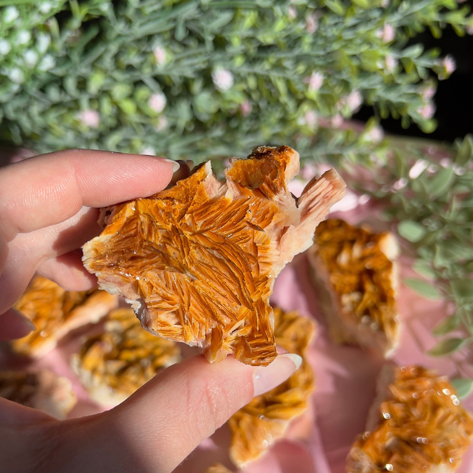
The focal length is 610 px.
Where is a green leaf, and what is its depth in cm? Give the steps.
Pixel: (423, 288)
Edges: (404, 279), (441, 297)
Span in the image = √((441 − 404)² + (297 − 279)²) = 41 px
Real span ≈ 1.7 cm
Depth = focal length × real span ÷ span in the image = 610 × 1.7 ÷ 41 = 25.3 cm
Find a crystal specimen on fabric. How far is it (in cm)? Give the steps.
Pixel: (213, 252)
Edges: (128, 301), (338, 176)
Span in the image = √((338 − 128)² + (301 − 176)²) = 244 px
Real span ≈ 6.9 cm
Depth = focal length × real span ÷ span in the image = 610 × 6.9 ÷ 244 = 17.2 cm
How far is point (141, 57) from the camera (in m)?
0.23
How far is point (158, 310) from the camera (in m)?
0.17
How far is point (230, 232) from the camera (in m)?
0.17
